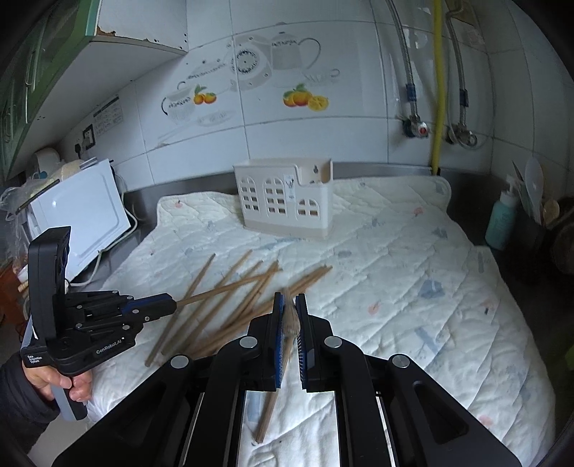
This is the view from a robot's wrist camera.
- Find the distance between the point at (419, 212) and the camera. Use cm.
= 45.4
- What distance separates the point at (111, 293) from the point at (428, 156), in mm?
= 644
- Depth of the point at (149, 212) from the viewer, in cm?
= 62.9
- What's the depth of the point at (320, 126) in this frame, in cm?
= 44.0
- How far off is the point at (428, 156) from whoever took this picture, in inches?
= 16.6
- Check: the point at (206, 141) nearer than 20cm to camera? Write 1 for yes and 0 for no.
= 0
